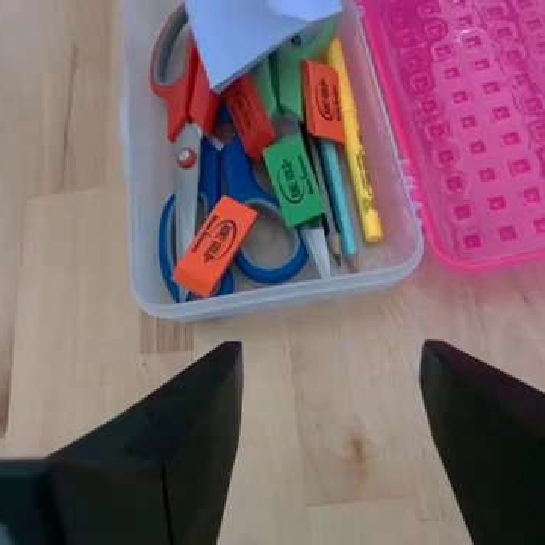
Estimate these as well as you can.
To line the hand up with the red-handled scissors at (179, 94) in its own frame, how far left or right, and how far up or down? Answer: Left 6.9 cm, then up 5.4 cm
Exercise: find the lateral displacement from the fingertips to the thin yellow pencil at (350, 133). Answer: Right 2.5 cm
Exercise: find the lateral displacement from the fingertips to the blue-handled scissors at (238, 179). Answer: Left 3.4 cm
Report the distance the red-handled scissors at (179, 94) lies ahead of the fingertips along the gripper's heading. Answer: 19.3 cm
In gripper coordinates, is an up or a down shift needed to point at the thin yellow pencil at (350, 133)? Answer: Up
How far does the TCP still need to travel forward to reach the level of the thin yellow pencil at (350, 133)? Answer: 17.6 cm
